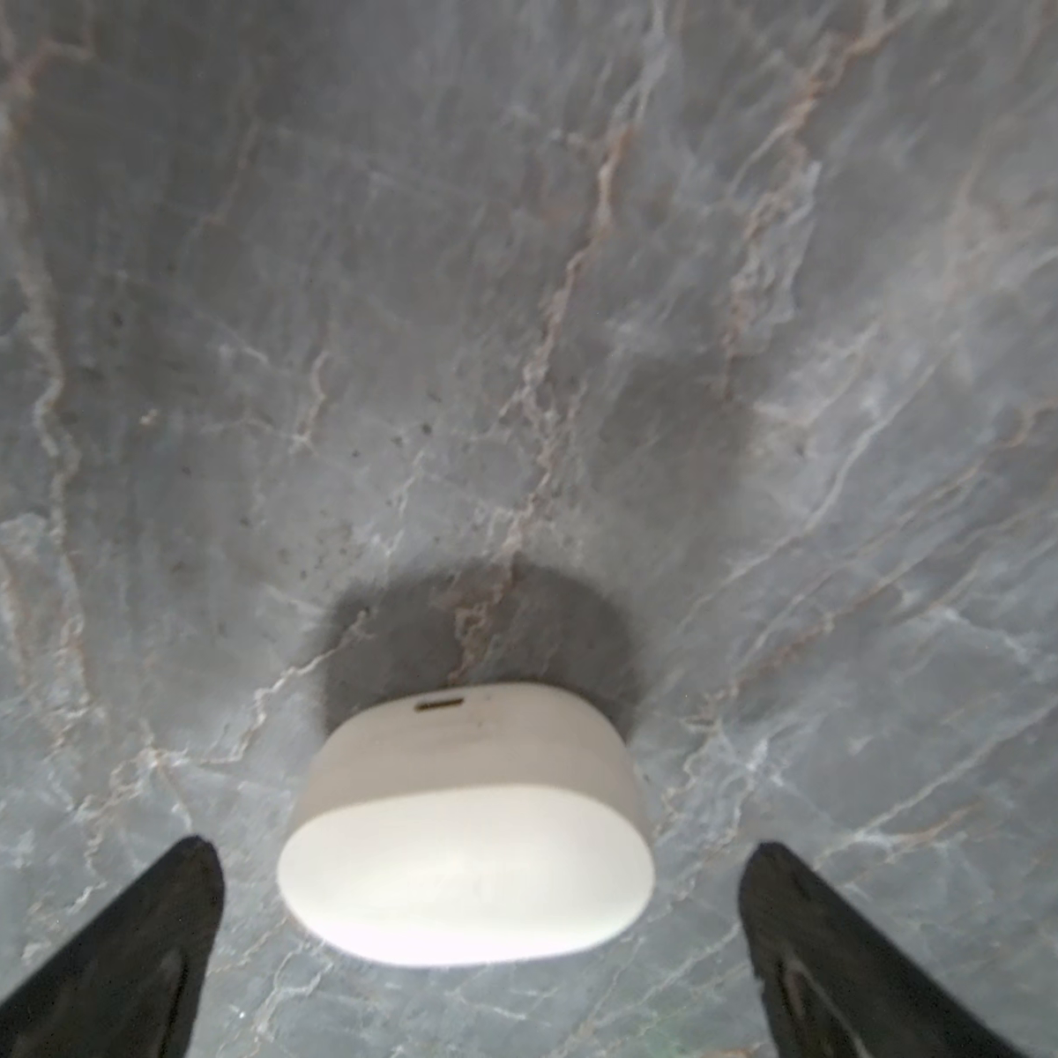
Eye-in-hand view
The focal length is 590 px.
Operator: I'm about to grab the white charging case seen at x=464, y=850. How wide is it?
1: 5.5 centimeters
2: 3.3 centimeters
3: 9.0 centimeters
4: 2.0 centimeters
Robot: 1
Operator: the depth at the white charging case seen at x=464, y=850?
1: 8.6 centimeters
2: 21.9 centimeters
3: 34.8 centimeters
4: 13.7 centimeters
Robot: 1
